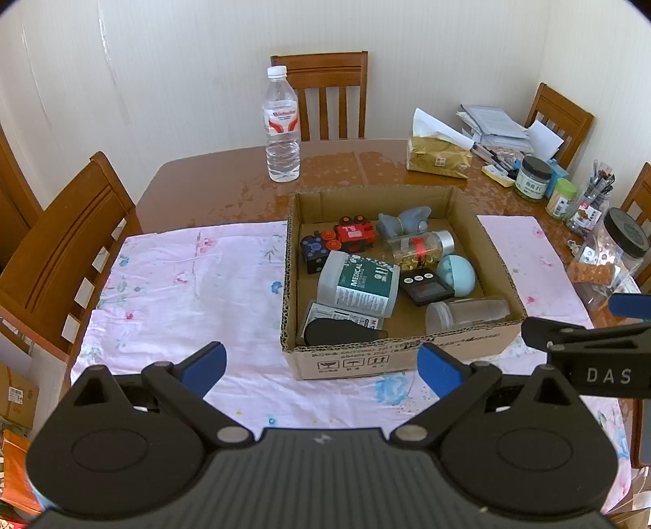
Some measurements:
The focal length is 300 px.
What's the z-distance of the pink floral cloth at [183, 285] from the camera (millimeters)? 399mm
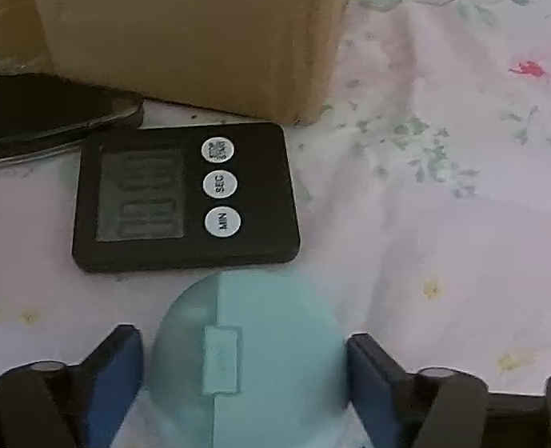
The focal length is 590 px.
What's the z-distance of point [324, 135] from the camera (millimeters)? 209mm
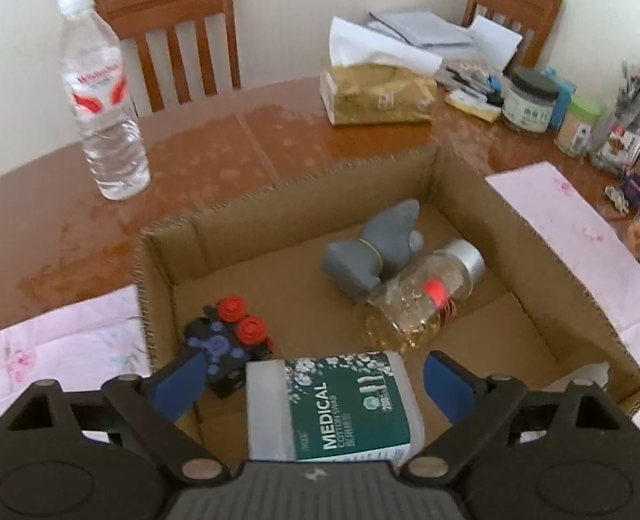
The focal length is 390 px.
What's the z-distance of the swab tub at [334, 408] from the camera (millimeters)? 172mm
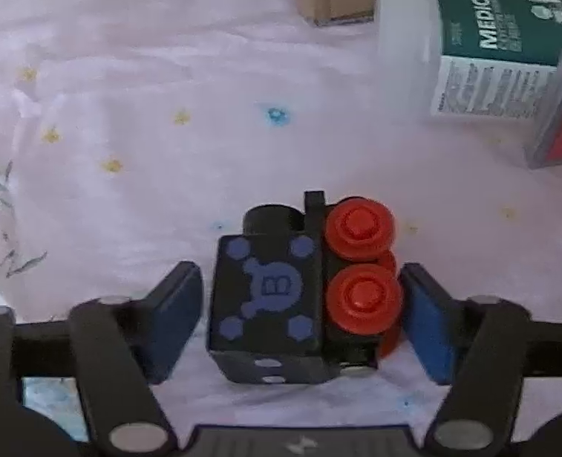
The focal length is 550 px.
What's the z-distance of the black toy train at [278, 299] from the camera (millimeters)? 135mm
